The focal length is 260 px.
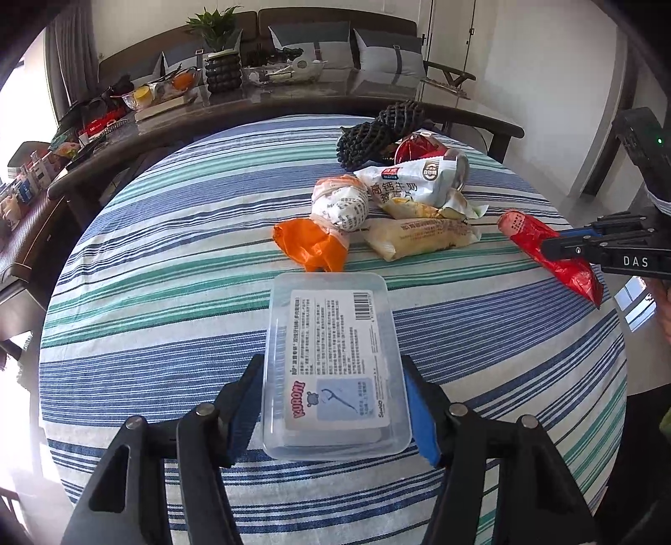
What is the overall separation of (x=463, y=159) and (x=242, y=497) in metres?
0.30

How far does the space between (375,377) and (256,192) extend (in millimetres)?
208

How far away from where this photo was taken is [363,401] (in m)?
0.09

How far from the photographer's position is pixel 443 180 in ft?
0.54

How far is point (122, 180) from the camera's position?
610 millimetres

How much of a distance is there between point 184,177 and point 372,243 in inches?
9.83

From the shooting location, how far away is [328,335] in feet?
0.36

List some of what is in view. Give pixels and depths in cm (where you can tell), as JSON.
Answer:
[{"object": "clear plastic box", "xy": [332, 356]}, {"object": "yellow snack pack", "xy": [418, 242], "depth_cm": 17.3}, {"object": "striped tablecloth", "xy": [167, 294], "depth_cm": 15.8}, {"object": "plant", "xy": [217, 45]}, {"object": "white milk bag", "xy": [410, 180], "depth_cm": 17.8}, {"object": "dark glass side table", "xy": [292, 96]}]

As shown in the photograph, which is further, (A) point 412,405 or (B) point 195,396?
(B) point 195,396

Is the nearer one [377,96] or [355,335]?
[355,335]

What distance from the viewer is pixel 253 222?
0.668 feet

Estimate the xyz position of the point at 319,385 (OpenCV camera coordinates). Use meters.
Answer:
(-0.004, 0.037, 0.096)

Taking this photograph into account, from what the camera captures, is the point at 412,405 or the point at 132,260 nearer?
the point at 412,405

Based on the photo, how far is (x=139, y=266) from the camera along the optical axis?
17.2cm

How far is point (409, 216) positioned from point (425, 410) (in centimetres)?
15.8

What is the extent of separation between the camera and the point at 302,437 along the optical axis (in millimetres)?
82

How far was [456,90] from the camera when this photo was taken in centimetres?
124.1

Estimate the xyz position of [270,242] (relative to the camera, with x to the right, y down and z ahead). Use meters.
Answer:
(-0.046, -0.036, 0.190)
